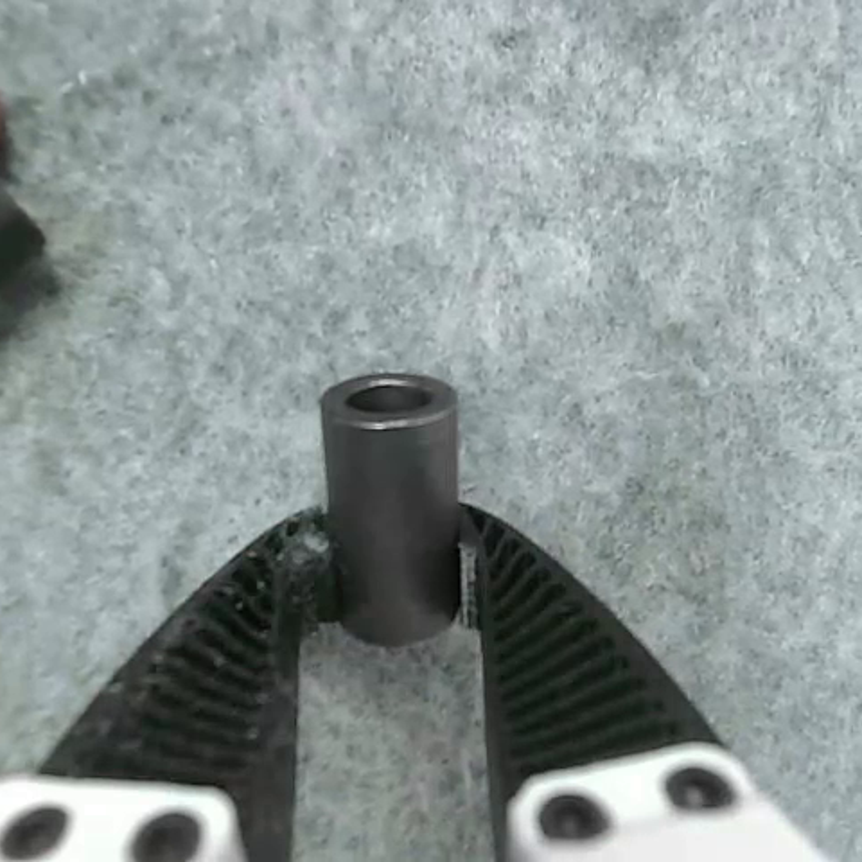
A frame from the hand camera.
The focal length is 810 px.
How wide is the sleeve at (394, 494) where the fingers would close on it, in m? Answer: About 0.019 metres.
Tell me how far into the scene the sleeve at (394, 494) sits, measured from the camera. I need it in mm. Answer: About 110 millimetres.
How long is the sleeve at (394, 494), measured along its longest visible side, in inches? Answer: About 1.6 inches.
